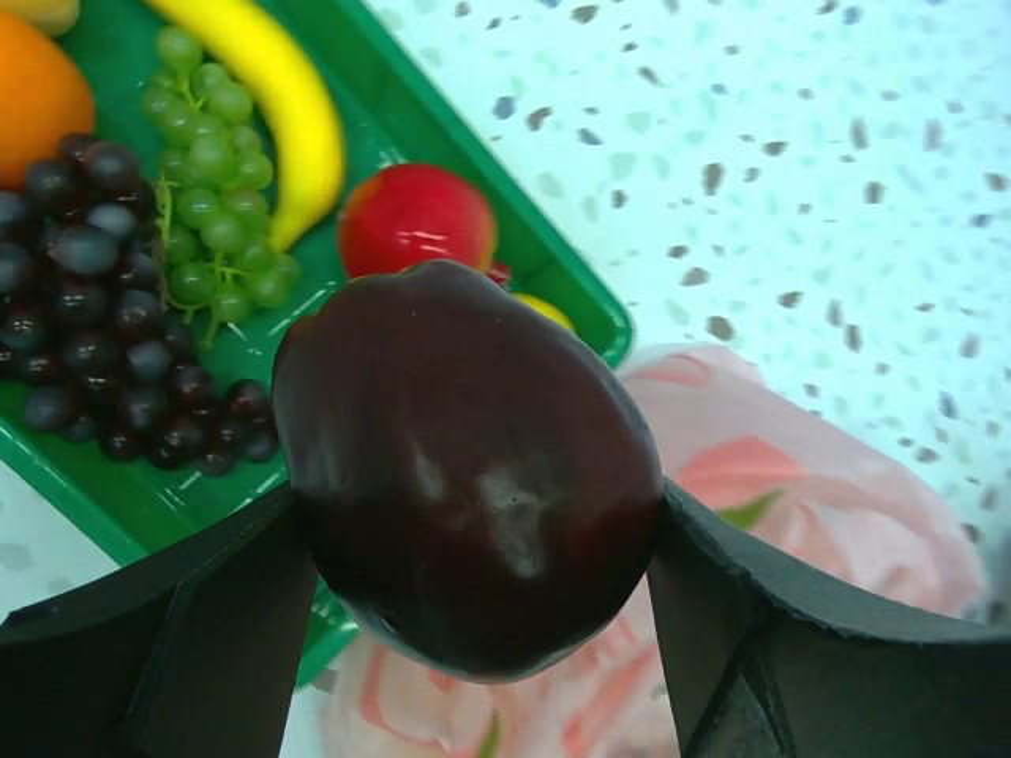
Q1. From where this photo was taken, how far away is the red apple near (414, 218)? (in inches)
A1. It's 10.9 inches away.

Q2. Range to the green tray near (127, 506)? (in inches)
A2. Roughly 10.5 inches.

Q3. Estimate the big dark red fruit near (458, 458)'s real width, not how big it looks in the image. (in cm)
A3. Looks like 6.8 centimeters.

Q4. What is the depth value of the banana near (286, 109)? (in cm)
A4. Close to 29.9 centimeters.

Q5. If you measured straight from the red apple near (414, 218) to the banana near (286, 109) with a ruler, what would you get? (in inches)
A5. I'd say 3.6 inches.

